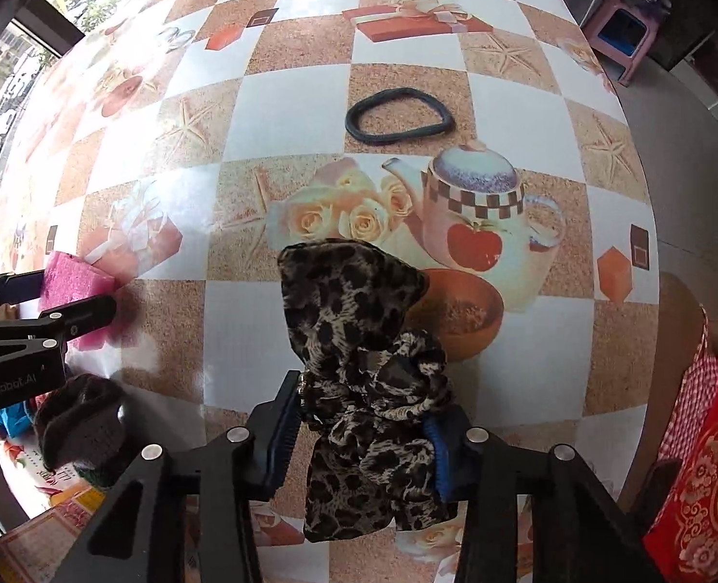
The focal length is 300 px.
Not the pixel distance, the real one: how far is the spot at pixel x=237, y=429 from the leopard-print scrunchie at pixel x=360, y=358? (in centimeters) Leave out the unit.

4.4

Could you figure out which of the spot at pixel x=469, y=298 and the leopard-print scrunchie at pixel x=360, y=358 is farther away?

spot at pixel x=469, y=298

How far back from the lens is the spot at pixel x=173, y=372? (in centimeters) Leave out the unit.

13.1

